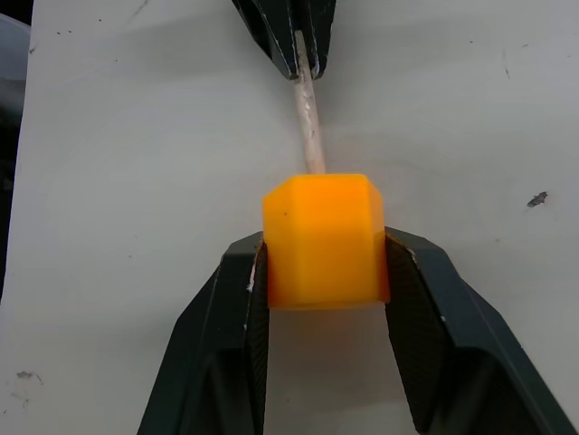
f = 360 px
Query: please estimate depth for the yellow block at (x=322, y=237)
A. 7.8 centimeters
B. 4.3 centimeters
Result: A
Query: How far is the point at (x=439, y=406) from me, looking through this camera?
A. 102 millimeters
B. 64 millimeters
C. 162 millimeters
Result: B
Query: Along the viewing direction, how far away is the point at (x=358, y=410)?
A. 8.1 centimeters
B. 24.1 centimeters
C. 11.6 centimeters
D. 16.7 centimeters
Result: A
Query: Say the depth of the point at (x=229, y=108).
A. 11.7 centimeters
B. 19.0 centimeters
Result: A
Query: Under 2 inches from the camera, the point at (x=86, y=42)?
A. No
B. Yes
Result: A
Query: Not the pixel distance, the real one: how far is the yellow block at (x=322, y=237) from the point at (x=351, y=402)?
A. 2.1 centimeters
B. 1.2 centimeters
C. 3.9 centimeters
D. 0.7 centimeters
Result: C
